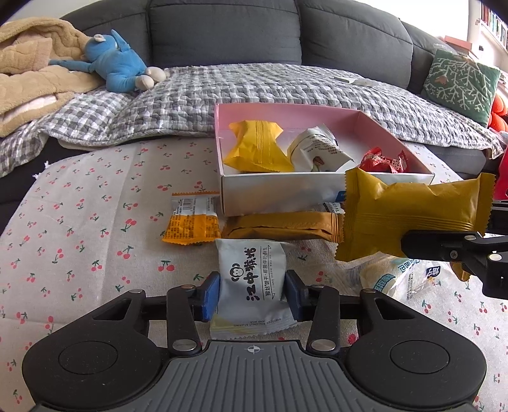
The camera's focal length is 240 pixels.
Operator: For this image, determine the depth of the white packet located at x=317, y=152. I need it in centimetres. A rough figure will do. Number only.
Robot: 23
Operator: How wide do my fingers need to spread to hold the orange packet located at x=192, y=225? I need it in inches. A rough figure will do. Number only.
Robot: 2
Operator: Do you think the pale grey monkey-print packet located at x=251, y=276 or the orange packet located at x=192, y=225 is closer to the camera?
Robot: pale grey monkey-print packet
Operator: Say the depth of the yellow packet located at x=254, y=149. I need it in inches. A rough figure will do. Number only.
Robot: 9
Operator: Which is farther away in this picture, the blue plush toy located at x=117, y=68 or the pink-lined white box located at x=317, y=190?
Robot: blue plush toy
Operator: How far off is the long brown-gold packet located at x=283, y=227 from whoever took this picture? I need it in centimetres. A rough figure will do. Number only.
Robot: 19
